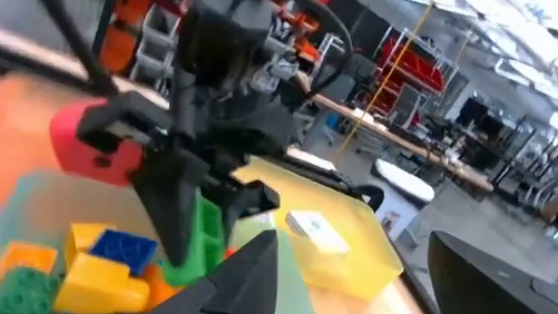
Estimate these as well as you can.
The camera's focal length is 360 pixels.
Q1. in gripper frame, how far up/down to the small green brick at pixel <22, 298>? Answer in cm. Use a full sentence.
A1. For the arm to point straight at the small green brick at pixel <22, 298>, its up/down shift in the end effector's frame is 9.6 centimeters down.

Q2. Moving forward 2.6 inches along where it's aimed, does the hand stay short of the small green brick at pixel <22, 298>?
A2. yes

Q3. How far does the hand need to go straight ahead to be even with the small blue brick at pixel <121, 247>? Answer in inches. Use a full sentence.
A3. Along where the gripper points, the separation between its tips and the small blue brick at pixel <121, 247> is 6.4 inches.

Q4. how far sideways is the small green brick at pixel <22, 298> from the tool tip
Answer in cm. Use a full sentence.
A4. The sideways correction needed to align the end effector with the small green brick at pixel <22, 298> is 20.8 centimeters left.

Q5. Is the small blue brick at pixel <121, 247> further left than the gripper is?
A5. yes

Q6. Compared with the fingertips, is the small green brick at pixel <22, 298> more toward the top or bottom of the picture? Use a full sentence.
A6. The small green brick at pixel <22, 298> is nearer the bottom of the picture than the fingertips.

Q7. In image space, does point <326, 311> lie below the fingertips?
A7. Yes.

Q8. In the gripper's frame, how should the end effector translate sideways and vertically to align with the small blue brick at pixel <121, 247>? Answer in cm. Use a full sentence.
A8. To center the small blue brick at pixel <121, 247> on the tool axis, the gripper moves 17.7 centimeters left and 9.5 centimeters down.

